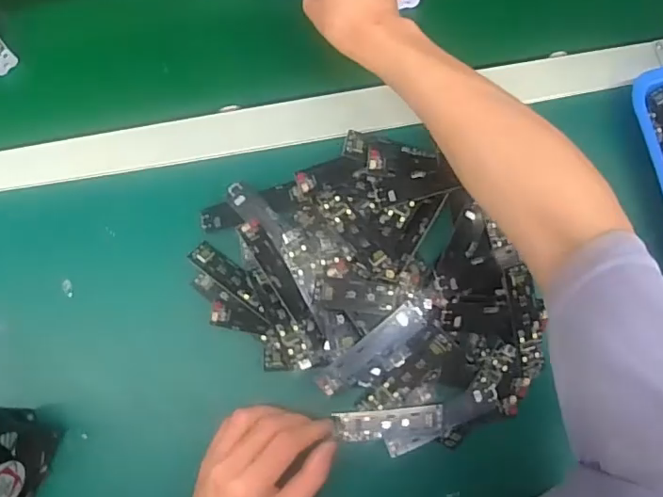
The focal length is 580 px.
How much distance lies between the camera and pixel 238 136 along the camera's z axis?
48.7 cm

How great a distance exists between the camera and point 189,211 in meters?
0.479

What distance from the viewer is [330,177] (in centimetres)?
48.3

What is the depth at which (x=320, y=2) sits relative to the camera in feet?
1.467

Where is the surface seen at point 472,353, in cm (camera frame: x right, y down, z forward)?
(11.6, 8.7, 45.9)

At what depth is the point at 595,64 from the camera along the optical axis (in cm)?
51.6

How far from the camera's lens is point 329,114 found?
1.606 feet

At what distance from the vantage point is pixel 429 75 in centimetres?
39.9

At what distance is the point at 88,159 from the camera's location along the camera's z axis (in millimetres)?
492

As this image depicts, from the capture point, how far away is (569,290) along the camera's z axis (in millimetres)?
327
